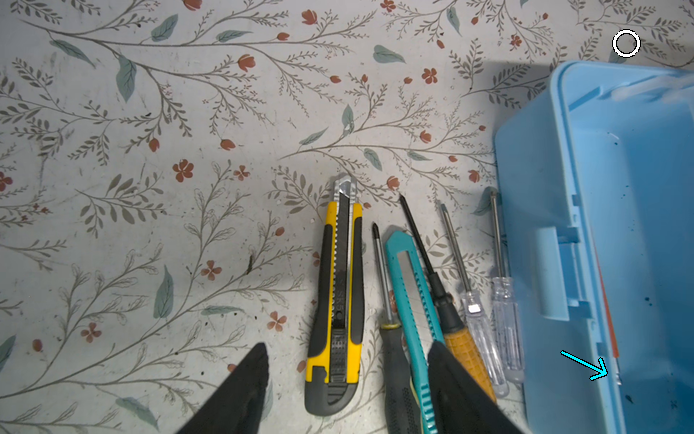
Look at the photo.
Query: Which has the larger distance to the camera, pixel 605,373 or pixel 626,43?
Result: pixel 626,43
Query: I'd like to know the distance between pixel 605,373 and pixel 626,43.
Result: around 34.1 cm
